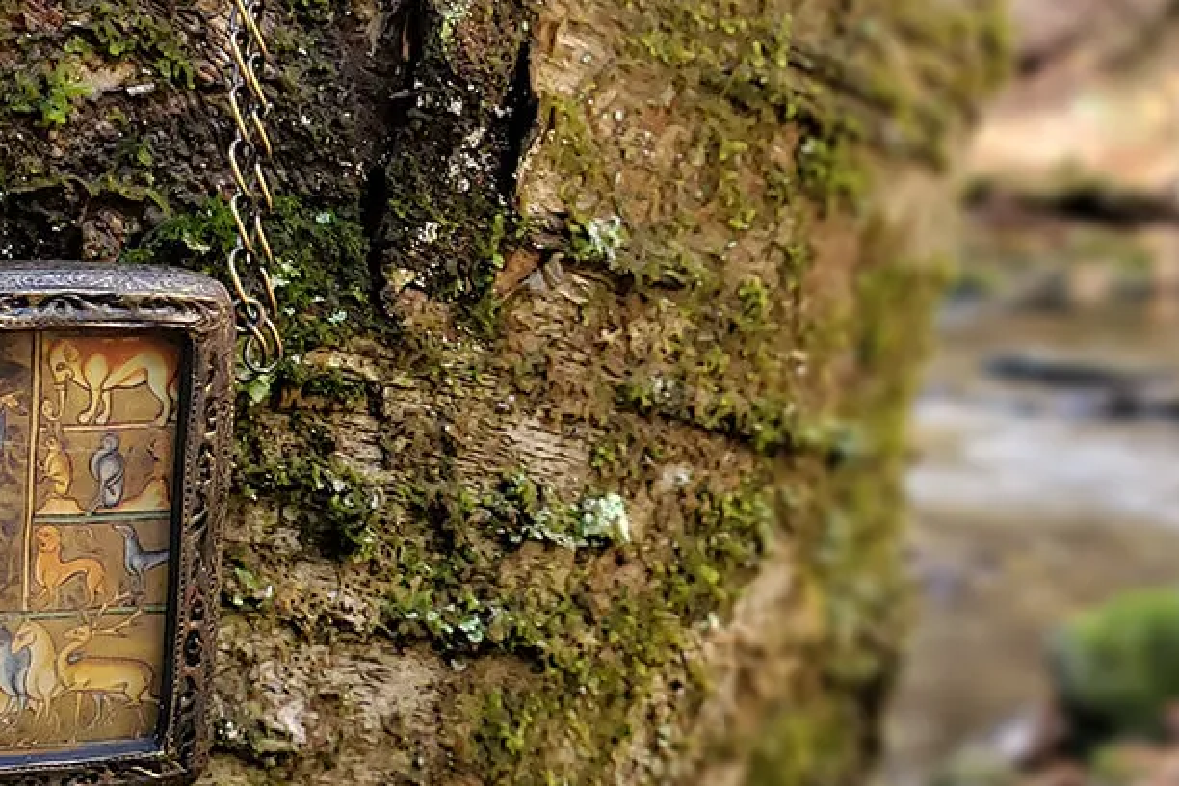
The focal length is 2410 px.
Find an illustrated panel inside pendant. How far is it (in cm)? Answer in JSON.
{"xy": [47, 546], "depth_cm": 19.9}
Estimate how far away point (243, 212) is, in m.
0.200
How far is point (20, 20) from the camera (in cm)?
19.2
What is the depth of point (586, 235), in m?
0.212
